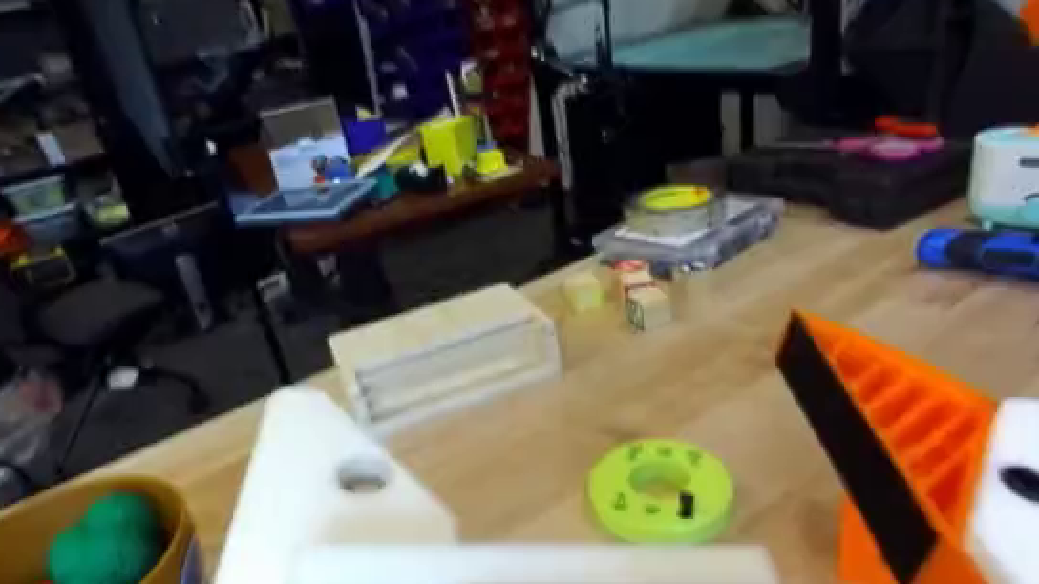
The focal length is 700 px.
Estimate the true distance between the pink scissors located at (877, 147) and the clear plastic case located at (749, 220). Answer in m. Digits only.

0.177

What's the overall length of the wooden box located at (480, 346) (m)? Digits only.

0.182

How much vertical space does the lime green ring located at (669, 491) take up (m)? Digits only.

0.025

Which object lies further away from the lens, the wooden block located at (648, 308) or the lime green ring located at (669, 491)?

wooden block

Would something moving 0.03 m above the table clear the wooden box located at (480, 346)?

No.

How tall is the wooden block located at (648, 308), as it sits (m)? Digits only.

0.032

